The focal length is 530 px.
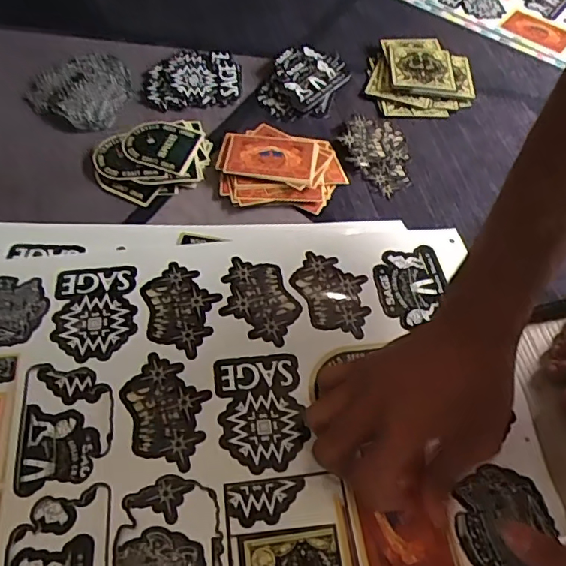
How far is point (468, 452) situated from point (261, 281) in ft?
0.598

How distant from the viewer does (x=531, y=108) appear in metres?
0.572

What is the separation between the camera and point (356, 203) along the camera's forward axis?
18.75 inches

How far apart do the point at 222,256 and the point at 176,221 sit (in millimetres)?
65

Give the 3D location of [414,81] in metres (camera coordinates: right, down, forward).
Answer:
(0.138, -0.211, 0.555)

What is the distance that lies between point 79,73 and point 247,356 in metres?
0.366

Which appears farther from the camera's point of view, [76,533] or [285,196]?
[285,196]

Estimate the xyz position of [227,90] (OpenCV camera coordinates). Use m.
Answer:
(-0.056, -0.196, 0.541)

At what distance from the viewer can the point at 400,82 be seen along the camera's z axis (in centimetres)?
55.3

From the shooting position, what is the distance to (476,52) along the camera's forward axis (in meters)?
0.585

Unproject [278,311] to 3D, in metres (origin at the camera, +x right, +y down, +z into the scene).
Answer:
(-0.003, 0.020, 0.383)

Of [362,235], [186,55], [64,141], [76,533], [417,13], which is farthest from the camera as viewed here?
[417,13]

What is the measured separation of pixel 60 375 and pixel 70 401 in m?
0.019

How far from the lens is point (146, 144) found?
1.620 ft

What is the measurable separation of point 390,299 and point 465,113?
26.5cm

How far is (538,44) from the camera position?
1.980ft

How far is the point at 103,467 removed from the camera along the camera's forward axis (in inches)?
12.76

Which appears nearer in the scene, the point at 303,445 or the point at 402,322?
the point at 303,445

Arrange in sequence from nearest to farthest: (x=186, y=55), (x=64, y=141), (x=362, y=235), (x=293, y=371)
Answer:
1. (x=293, y=371)
2. (x=362, y=235)
3. (x=64, y=141)
4. (x=186, y=55)

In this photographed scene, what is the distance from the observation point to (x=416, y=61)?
0.575 meters

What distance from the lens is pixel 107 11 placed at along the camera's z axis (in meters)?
0.713

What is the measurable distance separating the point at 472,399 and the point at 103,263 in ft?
0.901

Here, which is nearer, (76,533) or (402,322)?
(76,533)
